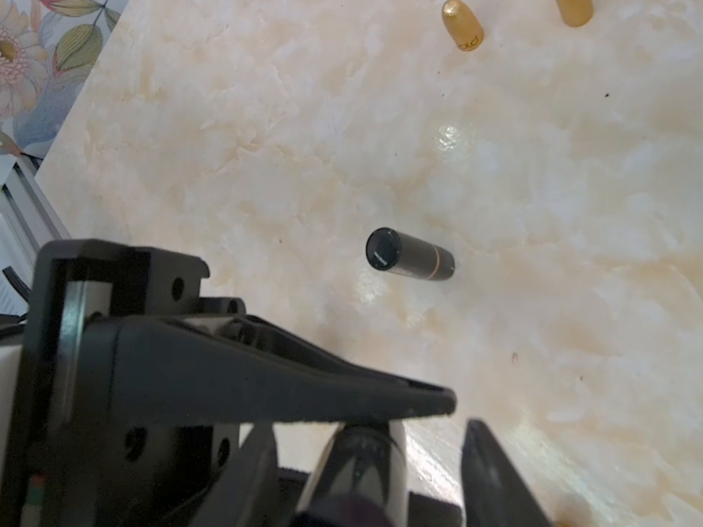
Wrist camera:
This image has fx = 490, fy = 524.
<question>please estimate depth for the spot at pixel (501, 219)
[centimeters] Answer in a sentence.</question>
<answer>From the lens, the spot at pixel (501, 219) is about 28.8 cm away.</answer>
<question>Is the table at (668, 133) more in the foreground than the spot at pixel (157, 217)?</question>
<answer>yes</answer>
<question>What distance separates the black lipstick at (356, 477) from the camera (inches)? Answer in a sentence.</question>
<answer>The black lipstick at (356, 477) lies at roughly 3.9 in from the camera.</answer>
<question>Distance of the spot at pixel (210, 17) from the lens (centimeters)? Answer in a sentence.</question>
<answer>The estimated depth of the spot at pixel (210, 17) from the camera is 45.0 cm.</answer>
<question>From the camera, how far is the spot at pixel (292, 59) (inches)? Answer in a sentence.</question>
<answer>The depth of the spot at pixel (292, 59) is 15.3 in.</answer>
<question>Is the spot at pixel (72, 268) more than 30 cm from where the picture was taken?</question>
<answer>no</answer>
